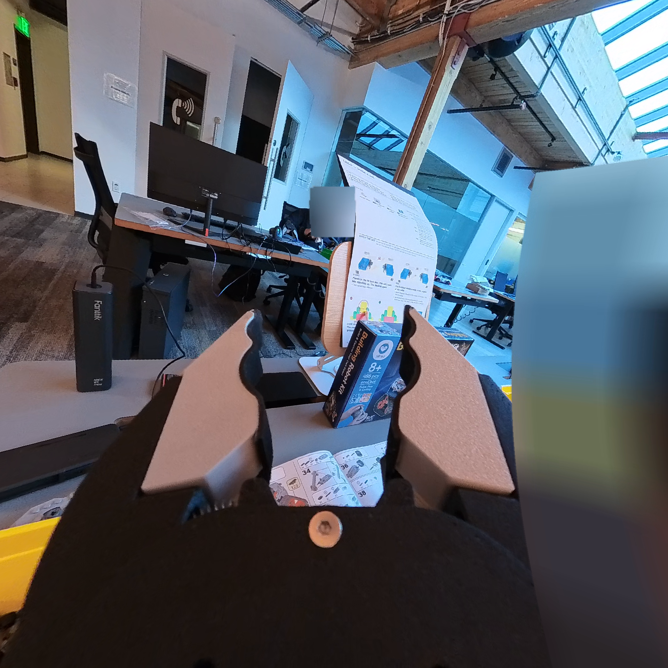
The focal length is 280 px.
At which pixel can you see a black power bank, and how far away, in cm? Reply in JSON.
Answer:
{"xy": [93, 336], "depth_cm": 42.3}

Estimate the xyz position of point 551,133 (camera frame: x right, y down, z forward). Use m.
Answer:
(3.866, -3.557, 4.979)

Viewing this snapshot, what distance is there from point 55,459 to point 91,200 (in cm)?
438.0

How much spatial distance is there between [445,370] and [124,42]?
15.446ft

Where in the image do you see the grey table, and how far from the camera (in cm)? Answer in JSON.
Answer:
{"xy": [43, 408], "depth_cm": 41.2}

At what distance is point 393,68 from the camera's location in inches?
147.84

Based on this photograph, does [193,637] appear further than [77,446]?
No

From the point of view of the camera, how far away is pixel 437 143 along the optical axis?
471.8 centimetres

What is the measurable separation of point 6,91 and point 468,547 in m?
8.060

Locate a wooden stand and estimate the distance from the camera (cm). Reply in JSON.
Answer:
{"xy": [336, 299], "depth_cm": 56.5}

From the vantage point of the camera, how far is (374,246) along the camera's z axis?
0.591m

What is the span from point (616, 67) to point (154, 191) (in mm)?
6601

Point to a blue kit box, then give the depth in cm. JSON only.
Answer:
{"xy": [365, 376], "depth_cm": 52.8}

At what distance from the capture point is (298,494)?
408mm

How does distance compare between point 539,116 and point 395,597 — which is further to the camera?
point 539,116

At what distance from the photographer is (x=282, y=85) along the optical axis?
327.4cm

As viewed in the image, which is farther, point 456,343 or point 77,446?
point 456,343

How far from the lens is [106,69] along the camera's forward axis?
9.677 feet

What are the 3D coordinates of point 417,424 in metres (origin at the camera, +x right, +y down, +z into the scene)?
(0.022, 0.024, 0.073)

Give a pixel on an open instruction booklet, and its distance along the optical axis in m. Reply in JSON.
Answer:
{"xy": [325, 477], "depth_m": 0.434}

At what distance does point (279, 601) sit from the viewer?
42mm

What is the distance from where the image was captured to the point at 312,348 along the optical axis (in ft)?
7.847
